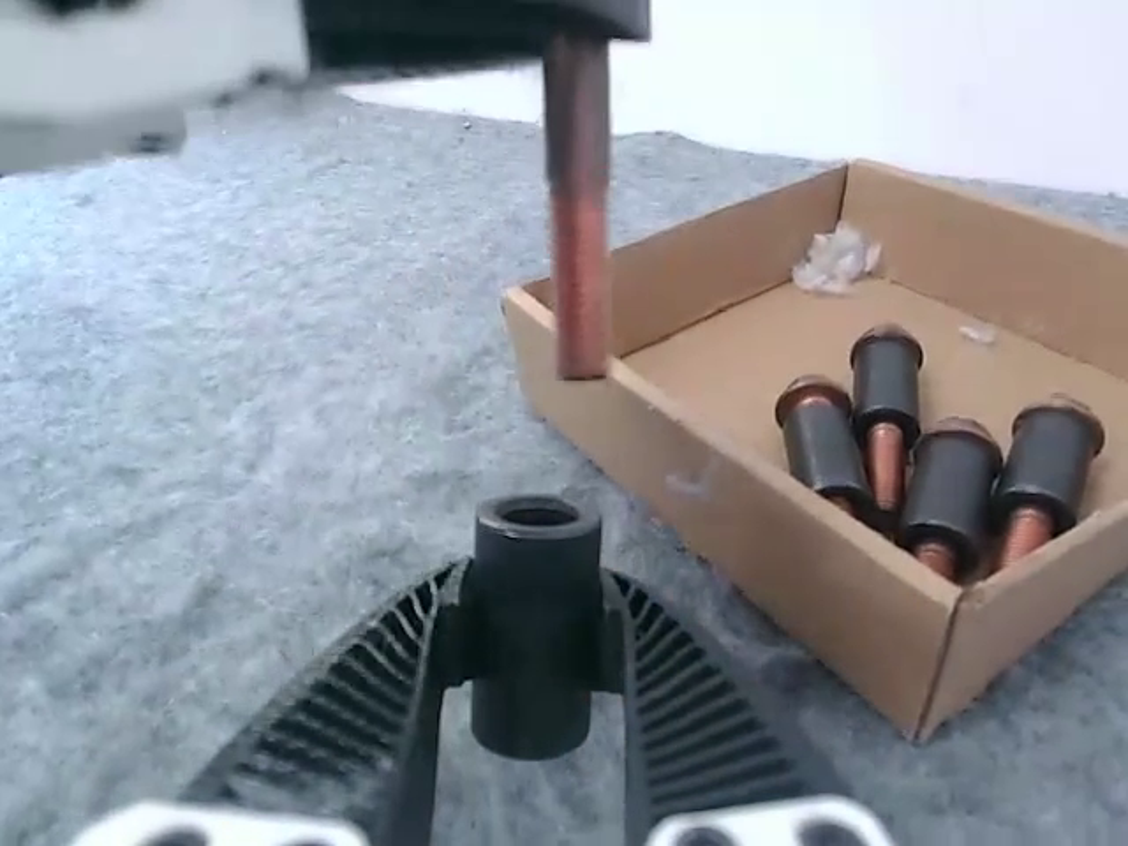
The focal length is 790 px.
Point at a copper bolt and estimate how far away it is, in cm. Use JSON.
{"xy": [577, 62], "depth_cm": 11.2}
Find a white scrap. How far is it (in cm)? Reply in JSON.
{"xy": [839, 256], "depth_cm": 29.6}
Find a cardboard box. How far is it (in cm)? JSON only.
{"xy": [714, 330], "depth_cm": 28.4}
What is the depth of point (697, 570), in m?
0.194
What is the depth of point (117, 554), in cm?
21.7
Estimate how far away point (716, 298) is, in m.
0.289
